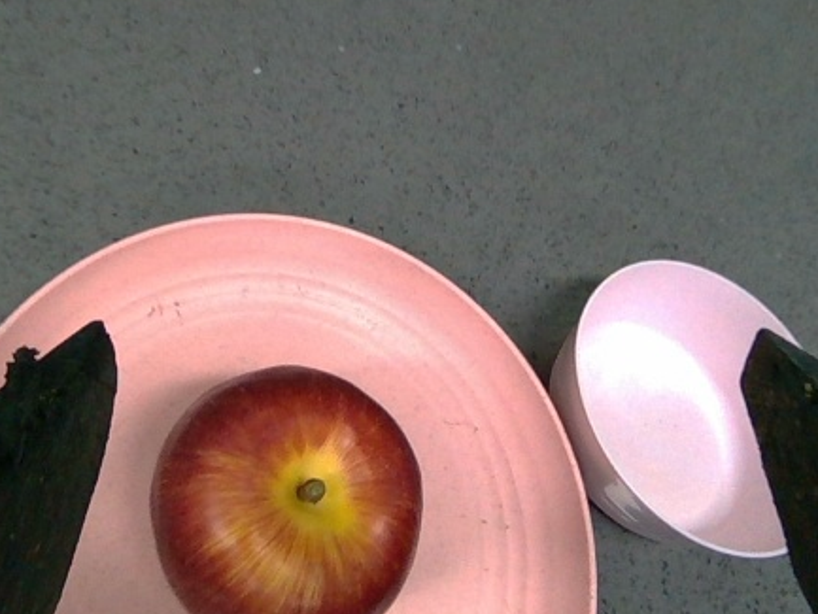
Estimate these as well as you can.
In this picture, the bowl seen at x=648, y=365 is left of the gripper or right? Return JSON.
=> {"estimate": "right"}
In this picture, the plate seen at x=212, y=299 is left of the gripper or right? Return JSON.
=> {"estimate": "left"}
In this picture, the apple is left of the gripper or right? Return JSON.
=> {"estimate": "left"}
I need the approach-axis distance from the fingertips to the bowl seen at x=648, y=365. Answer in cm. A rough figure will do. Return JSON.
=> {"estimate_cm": 19}
